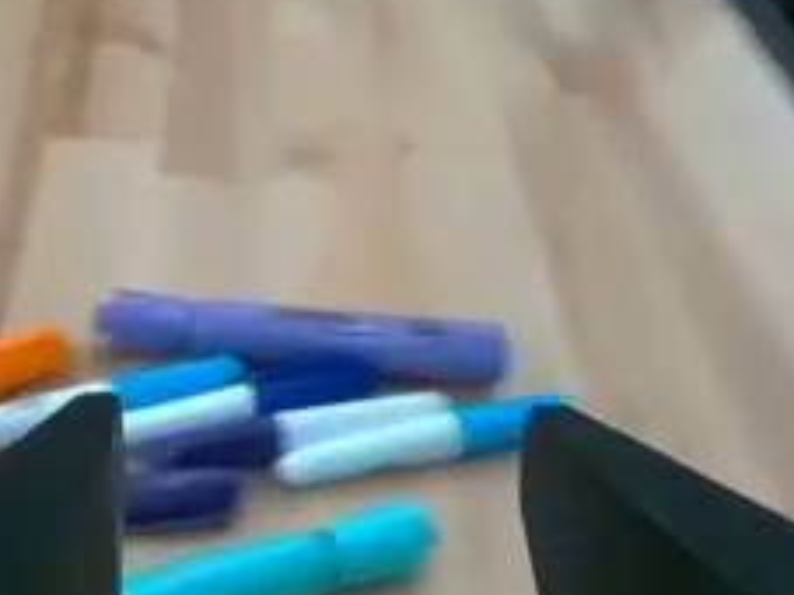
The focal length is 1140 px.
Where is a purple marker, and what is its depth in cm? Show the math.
Location: (452, 351)
Endpoints: (95, 319), (510, 356)
Size in the image = √((510 - 95)² + (356 - 319)²) = 417 px
Physical size ≈ 12.1 cm
Distance from the camera = focal length × physical size / size in the image = 1140 × 12.1 / 417 = 33.1 cm
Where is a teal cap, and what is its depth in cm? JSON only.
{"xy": [491, 421], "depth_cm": 31.9}
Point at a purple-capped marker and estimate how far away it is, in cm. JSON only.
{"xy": [173, 502], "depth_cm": 28.5}
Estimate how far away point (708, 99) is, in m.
0.487
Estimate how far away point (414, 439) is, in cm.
30.8
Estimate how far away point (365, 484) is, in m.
0.305
